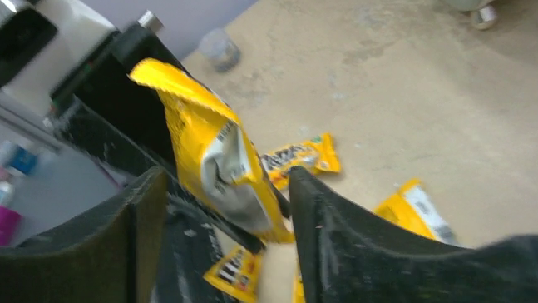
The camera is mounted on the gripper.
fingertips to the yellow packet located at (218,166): 2.3 cm
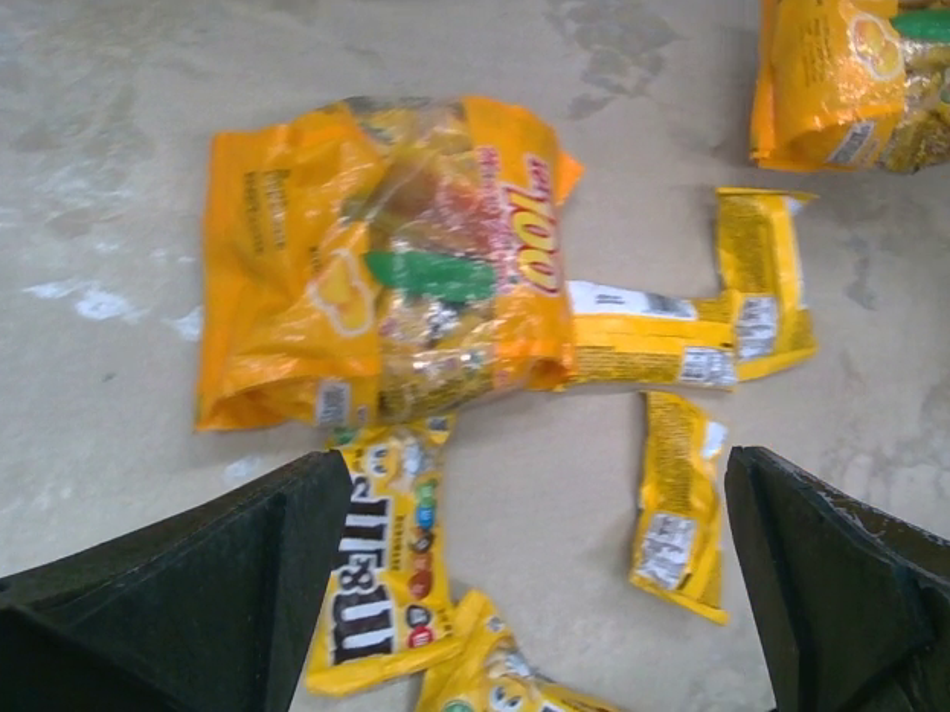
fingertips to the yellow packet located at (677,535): 21.5 cm
